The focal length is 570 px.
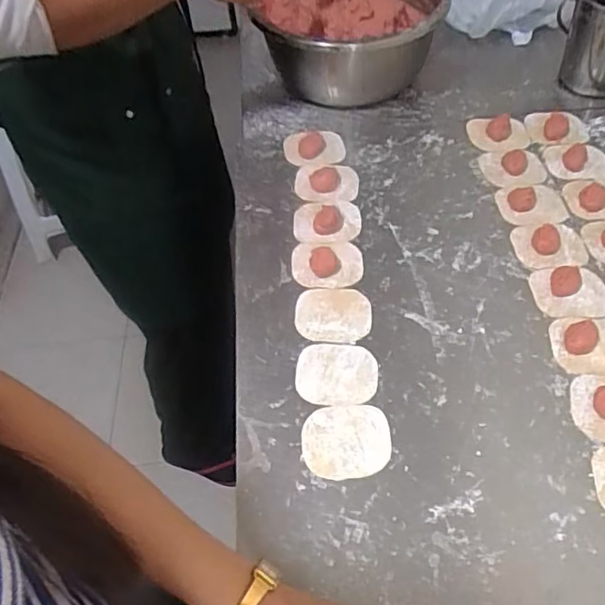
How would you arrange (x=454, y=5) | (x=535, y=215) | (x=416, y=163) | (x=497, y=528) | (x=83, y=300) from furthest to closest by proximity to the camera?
(x=83, y=300)
(x=454, y=5)
(x=416, y=163)
(x=535, y=215)
(x=497, y=528)

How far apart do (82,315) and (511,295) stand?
5.039 feet

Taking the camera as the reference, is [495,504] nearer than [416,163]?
Yes

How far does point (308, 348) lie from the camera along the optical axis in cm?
60.4

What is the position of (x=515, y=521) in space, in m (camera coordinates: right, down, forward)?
(0.185, 0.190, 0.470)

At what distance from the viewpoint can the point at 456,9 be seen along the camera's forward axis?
3.037 ft

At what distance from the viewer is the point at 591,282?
62.7cm

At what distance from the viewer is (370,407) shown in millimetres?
553

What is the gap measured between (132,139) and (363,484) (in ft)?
2.040

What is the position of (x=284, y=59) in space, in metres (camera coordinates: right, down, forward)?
(-0.024, -0.359, 0.867)

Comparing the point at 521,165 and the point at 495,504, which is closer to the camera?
the point at 495,504

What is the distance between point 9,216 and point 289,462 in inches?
61.52

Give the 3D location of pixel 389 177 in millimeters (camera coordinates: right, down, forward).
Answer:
(118, -167, 765)

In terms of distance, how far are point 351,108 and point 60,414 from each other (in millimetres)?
647

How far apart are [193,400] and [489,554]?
0.775m

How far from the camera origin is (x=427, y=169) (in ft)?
2.526

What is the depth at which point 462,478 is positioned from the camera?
19.69 inches

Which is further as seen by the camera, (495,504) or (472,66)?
(472,66)

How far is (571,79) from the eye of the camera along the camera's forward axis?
85.3 centimetres

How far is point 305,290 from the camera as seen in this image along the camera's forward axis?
25.90 inches

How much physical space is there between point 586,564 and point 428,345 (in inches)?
9.80

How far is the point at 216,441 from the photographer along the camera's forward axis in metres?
1.162

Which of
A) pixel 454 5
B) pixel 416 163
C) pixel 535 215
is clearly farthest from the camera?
pixel 454 5
